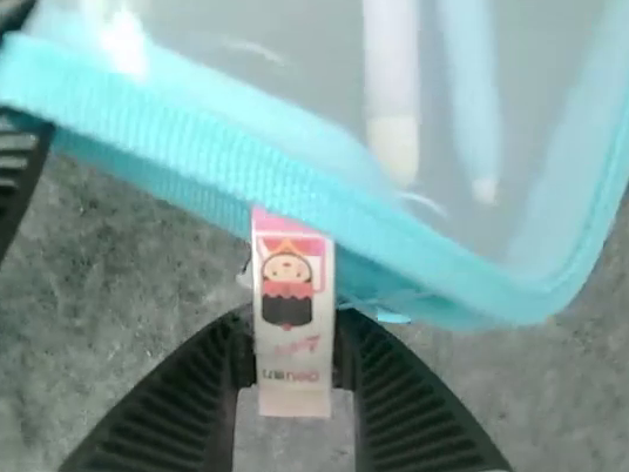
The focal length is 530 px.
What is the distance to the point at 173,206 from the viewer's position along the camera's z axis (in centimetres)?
20.7

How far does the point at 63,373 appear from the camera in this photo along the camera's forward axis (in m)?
0.23

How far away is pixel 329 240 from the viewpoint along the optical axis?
0.10m

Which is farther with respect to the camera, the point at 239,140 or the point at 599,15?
the point at 599,15

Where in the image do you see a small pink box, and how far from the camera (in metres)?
[291, 308], 0.112 metres

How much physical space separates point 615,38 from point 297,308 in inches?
5.87

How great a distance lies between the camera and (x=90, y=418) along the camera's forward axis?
241 millimetres

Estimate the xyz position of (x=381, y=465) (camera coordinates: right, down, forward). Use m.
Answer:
(0.011, 0.037, 0.085)

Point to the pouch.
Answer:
(238, 26)

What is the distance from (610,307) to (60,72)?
21.5 centimetres

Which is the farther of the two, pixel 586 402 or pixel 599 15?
pixel 586 402

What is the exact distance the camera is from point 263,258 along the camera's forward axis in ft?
0.35

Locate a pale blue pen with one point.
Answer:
[464, 73]

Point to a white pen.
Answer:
[391,61]

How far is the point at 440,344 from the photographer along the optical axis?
0.733 feet

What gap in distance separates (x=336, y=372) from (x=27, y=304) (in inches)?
6.31

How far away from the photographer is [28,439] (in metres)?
0.24

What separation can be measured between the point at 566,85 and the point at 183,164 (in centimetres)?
14.7

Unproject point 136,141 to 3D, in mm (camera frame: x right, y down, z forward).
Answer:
(-30, -16, 90)

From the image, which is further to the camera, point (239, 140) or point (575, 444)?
point (575, 444)

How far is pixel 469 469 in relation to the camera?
0.08 m
